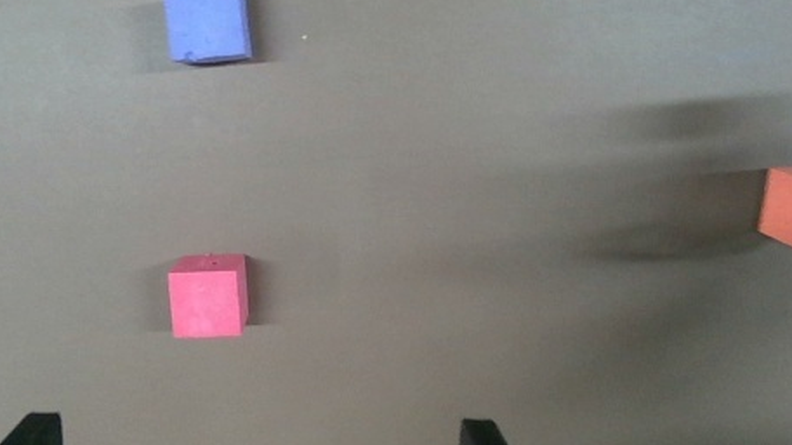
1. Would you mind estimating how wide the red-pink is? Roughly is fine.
7 cm
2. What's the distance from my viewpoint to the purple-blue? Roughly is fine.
55 cm
